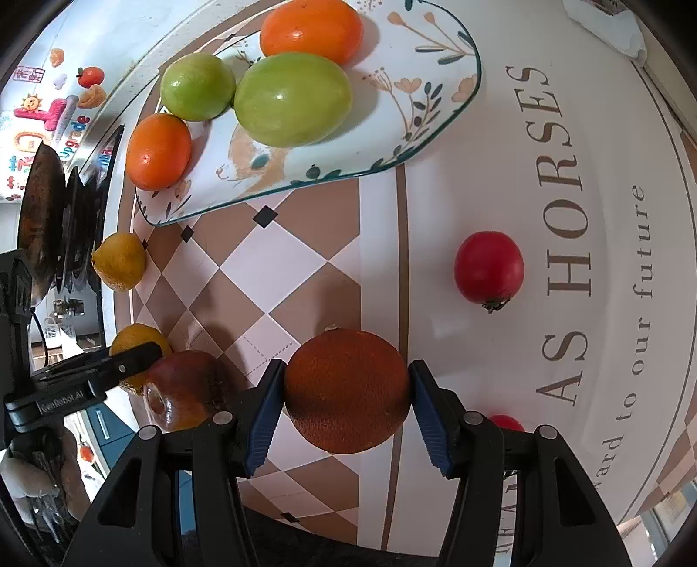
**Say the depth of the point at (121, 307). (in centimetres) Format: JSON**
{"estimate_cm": 24.3}

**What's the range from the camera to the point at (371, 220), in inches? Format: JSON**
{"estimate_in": 5.3}

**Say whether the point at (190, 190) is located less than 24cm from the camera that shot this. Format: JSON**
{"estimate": true}

